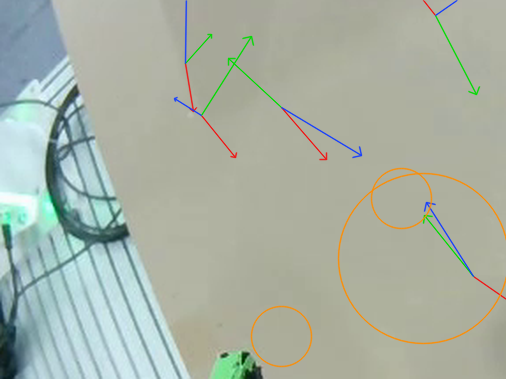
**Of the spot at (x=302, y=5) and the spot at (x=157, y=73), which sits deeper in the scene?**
the spot at (x=157, y=73)

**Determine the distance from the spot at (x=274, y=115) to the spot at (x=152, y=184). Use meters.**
0.115 m

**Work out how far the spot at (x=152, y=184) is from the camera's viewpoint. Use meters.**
0.492 m

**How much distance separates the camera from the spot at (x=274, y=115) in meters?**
0.440 m

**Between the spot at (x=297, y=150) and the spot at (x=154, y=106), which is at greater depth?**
the spot at (x=154, y=106)

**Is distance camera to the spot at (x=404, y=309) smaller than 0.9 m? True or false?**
true

